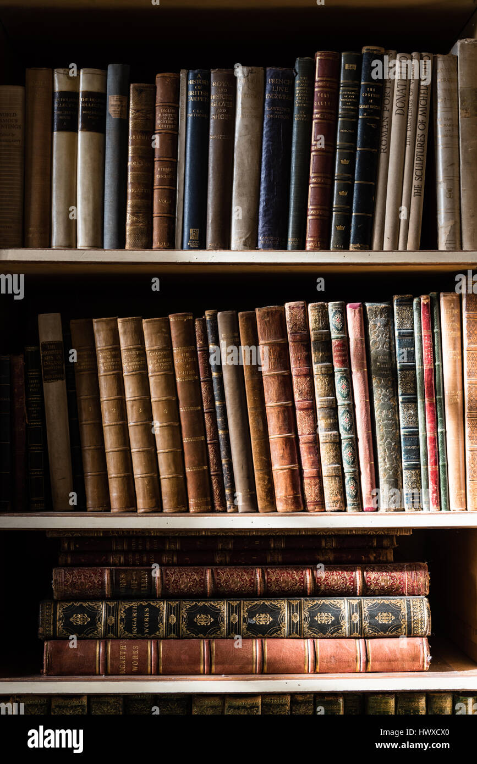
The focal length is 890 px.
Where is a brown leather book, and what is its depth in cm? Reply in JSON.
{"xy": [305, 403], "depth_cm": 110.4}
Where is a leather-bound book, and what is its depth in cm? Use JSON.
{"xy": [454, 397], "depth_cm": 109.6}
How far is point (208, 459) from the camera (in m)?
1.117
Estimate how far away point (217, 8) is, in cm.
112.3
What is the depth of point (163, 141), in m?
1.096
